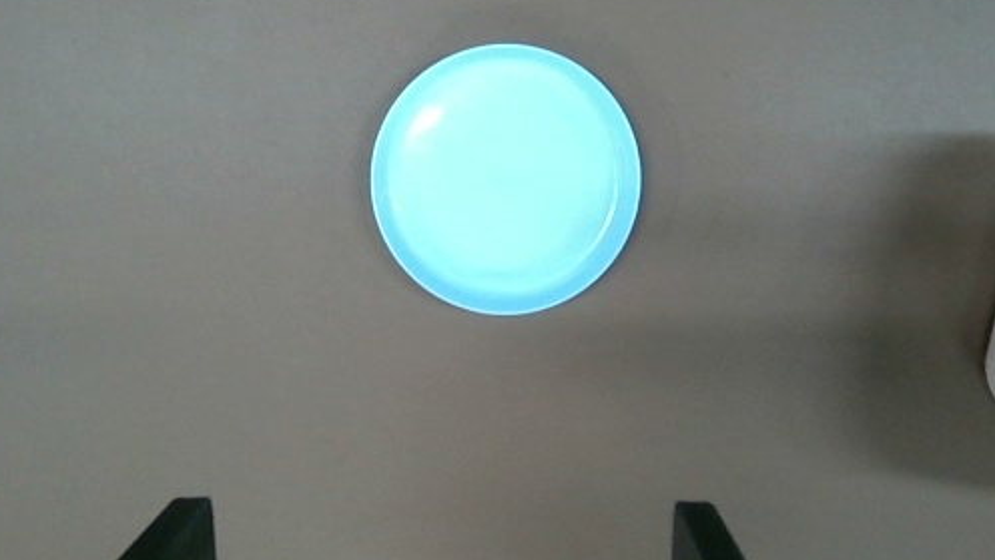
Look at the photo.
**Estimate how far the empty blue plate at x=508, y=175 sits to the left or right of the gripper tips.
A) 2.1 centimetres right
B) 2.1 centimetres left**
A

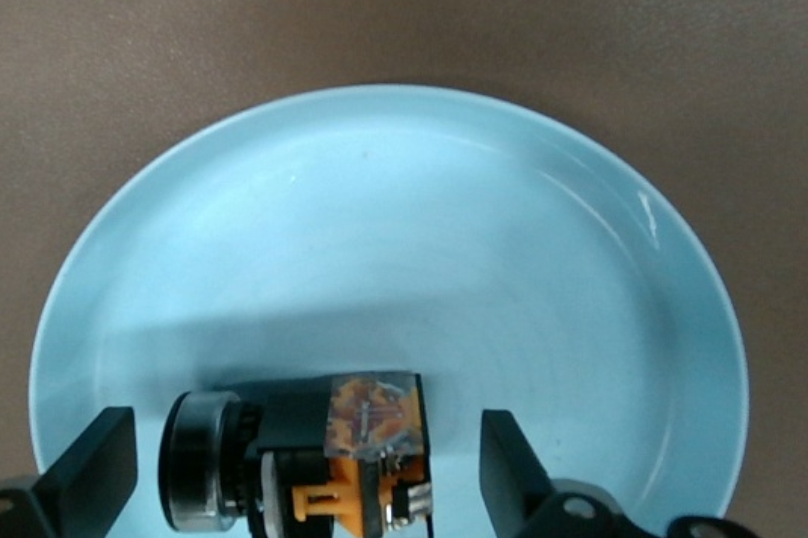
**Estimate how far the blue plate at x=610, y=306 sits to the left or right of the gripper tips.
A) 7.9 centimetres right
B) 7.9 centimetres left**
A

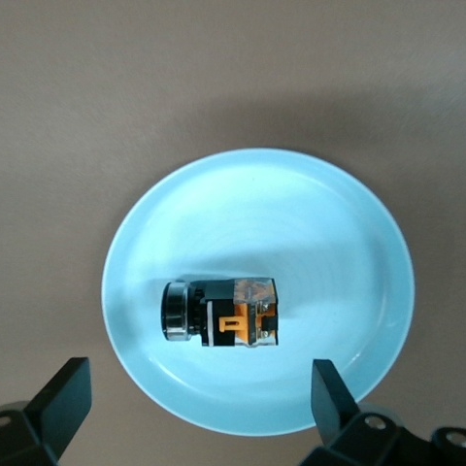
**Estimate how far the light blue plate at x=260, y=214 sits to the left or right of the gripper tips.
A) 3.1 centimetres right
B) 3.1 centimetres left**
A

